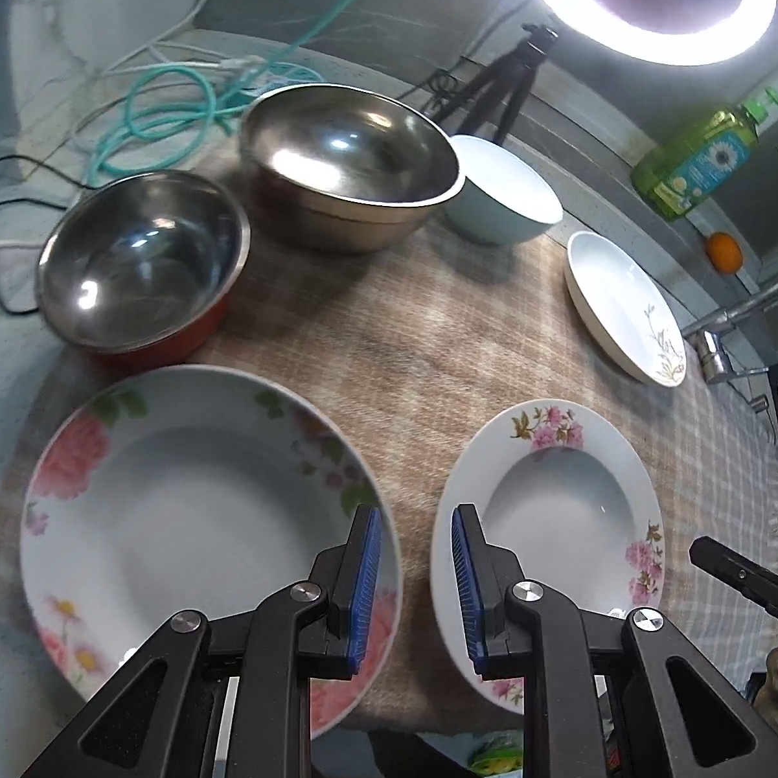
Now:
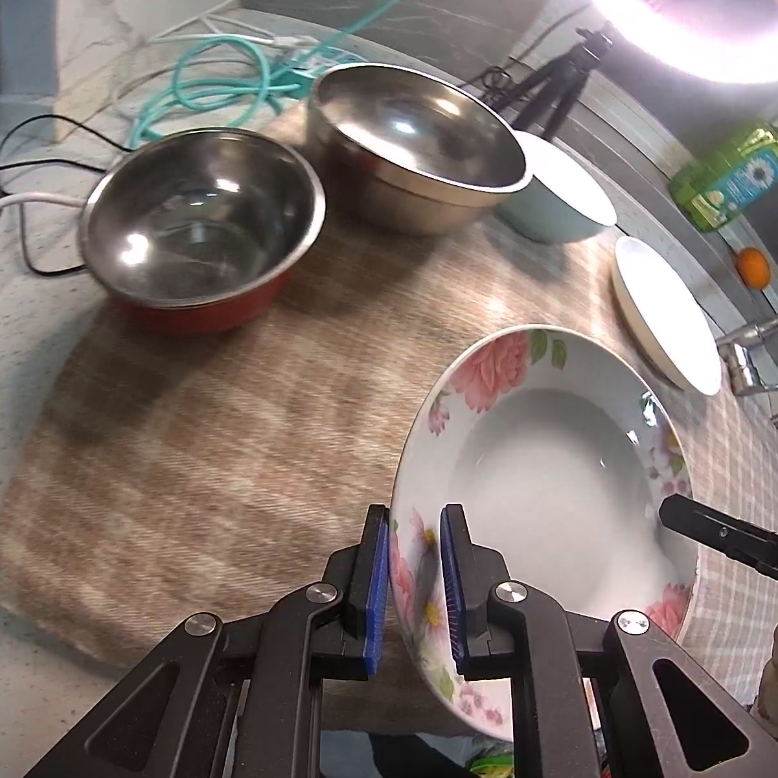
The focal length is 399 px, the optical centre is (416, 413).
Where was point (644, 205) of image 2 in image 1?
[606, 197]
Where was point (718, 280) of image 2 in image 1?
[687, 266]
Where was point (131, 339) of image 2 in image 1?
[93, 375]
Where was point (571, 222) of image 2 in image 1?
[514, 225]
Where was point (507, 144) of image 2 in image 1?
[440, 155]
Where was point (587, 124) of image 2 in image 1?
[540, 119]
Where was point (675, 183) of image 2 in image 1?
[638, 171]
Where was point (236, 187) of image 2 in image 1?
[176, 225]
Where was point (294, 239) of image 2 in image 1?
[224, 274]
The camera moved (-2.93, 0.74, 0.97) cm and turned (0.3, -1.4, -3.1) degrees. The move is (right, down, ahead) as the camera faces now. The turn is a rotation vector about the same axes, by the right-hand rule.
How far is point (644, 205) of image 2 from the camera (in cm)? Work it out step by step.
Same point in image 1: (606, 197)
Lens distortion: too large to triangulate
Depth ≈ 43.0 cm
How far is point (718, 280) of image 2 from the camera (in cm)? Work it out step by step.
Same point in image 1: (687, 266)
Lens distortion: too large to triangulate
Depth ≈ 47.3 cm
